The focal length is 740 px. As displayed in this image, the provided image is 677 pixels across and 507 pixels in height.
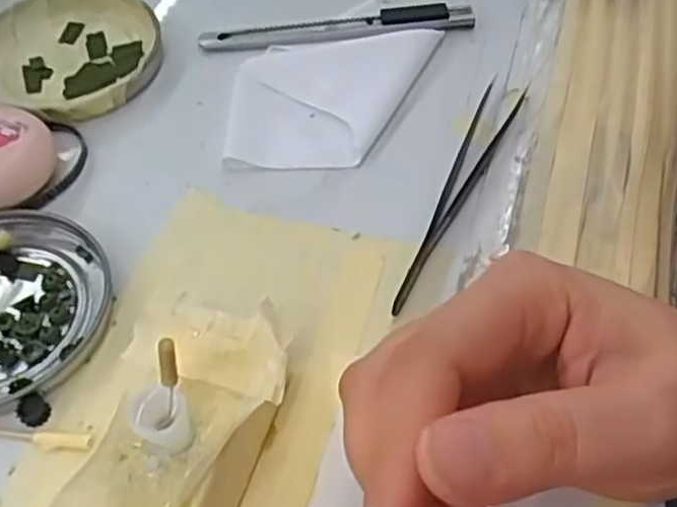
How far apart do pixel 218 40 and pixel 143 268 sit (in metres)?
0.123

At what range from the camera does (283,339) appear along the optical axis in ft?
0.743

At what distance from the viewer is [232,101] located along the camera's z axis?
33.0cm

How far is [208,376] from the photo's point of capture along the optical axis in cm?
22.1

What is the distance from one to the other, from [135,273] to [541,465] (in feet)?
0.614

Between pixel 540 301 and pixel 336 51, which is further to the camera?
pixel 336 51

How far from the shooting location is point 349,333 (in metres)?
0.261

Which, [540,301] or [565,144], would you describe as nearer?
[540,301]

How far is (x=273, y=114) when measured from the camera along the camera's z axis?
32.7 cm

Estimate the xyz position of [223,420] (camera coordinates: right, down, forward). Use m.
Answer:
(-0.031, 0.047, 0.214)

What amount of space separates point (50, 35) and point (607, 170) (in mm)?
259

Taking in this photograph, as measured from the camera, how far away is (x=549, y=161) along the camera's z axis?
0.295 m

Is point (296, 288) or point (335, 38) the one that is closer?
point (296, 288)

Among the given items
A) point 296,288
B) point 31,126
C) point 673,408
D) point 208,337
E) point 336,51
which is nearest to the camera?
point 673,408

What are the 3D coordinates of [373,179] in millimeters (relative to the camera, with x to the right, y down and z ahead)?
(15, -30, 301)

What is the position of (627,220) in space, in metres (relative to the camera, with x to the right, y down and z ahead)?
(0.114, -0.013, 0.277)

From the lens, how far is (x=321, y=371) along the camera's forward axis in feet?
0.830

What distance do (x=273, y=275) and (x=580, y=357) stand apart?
13.5 centimetres

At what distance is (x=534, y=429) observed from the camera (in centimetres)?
14.2

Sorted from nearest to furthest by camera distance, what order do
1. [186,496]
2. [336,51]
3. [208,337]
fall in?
[186,496] → [208,337] → [336,51]

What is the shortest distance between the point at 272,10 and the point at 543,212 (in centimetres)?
16.8

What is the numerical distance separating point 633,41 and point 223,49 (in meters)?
0.190

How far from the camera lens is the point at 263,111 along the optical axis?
0.327 metres
